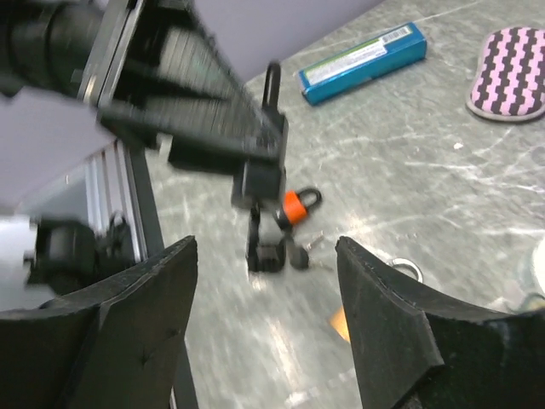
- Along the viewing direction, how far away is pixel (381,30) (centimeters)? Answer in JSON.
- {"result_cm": 56.9}
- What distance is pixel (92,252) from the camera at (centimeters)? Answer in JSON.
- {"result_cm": 42.7}
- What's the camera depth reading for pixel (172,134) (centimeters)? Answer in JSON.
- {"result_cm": 15.6}
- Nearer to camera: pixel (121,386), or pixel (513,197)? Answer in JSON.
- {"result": "pixel (121,386)"}
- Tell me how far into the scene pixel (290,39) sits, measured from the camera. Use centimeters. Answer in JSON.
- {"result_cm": 62.2}
